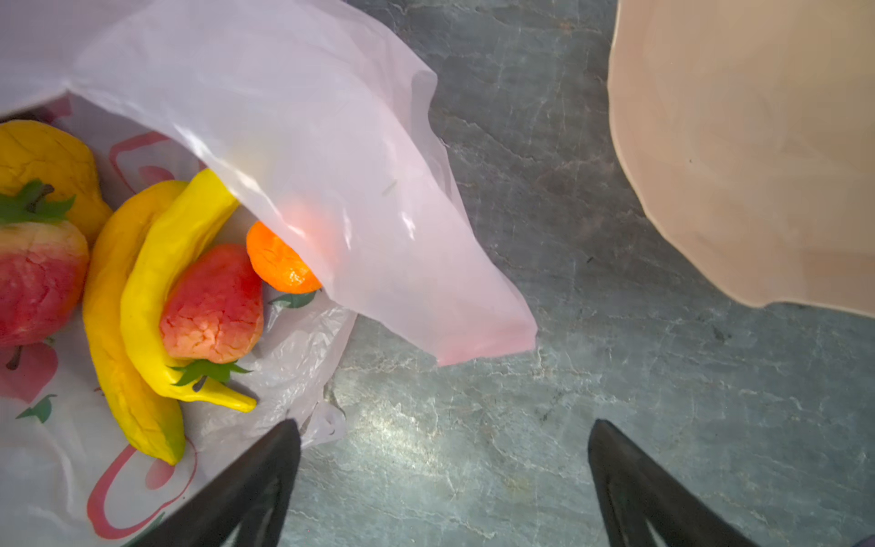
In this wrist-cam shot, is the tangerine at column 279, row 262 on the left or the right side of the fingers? To reach the tangerine at column 279, row 262, the hand has to go left.
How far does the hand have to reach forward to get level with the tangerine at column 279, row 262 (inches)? Counting only the direction the gripper points, the tangerine at column 279, row 262 is ahead of the jaw tips by 4.3 inches.
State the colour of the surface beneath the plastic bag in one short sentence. The surface is grey.
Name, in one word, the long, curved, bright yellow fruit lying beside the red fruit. Banana
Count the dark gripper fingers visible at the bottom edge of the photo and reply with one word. Two
